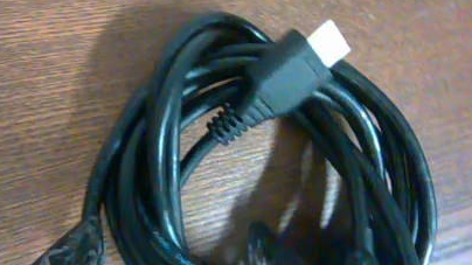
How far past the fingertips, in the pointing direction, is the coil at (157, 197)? About 0.8 in.
